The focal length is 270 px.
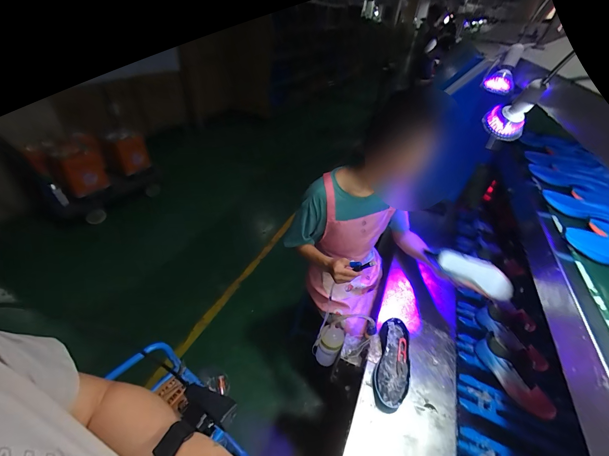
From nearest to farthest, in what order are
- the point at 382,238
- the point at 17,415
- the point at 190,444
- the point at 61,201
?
the point at 17,415
the point at 190,444
the point at 382,238
the point at 61,201

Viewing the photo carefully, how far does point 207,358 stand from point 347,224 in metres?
1.196

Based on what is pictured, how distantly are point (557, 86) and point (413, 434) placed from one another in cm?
84.5

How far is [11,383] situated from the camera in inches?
8.55

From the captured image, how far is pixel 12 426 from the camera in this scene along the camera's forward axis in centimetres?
19.6

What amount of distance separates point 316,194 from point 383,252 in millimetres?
1028

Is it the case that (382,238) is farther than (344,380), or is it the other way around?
(382,238)

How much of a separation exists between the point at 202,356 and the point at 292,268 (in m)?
0.736

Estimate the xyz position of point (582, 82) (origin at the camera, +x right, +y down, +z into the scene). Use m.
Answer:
(0.485, -0.255, 0.473)

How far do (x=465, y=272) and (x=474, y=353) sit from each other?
312mm

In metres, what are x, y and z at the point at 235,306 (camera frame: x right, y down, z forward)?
(-0.437, 0.499, 1.703)

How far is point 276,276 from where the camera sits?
6.033 ft

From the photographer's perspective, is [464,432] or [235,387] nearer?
[464,432]

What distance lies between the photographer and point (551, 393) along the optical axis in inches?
31.75

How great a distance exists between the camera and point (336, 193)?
0.870 m

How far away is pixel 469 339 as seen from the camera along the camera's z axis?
0.905m

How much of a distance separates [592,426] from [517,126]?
593 millimetres

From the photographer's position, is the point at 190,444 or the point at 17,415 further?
the point at 190,444

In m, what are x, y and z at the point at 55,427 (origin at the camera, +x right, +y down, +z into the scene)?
(-0.206, 0.165, 0.223)

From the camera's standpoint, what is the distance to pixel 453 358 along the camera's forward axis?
81.3cm

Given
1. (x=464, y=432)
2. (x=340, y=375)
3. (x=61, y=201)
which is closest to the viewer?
(x=464, y=432)

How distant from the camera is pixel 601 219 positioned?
70.9cm

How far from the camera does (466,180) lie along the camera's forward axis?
5.000 ft
